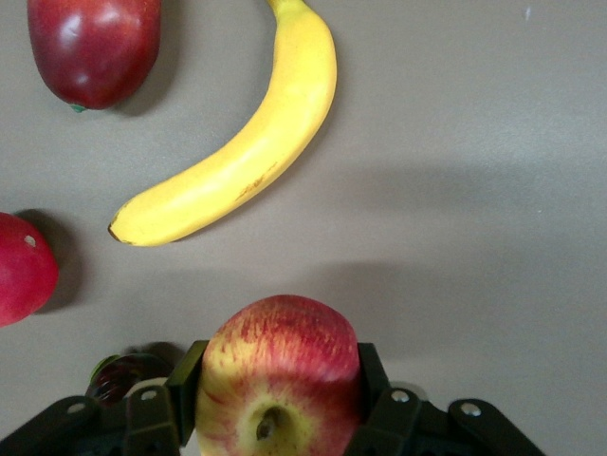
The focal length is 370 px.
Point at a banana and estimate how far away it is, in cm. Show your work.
Pixel: (199, 195)
Edge pixels: (166, 243), (323, 21)
Apparent span = sqrt((323 - 166)**2 + (243 - 21)**2) = 272 px
True span ~ 16.2 cm
Depth = focal length * true span / apparent span = 370 * 16.2 / 272 = 22.0 cm
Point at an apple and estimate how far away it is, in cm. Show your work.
Pixel: (279, 385)
Edge pixels: (201, 375), (359, 375)
Apparent span = 359 - 201 = 158 px
True span ~ 5.7 cm
Depth = focal length * true span / apparent span = 370 * 5.7 / 158 = 13.3 cm
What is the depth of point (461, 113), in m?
0.24
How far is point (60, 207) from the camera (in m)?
0.26
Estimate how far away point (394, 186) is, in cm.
24.4
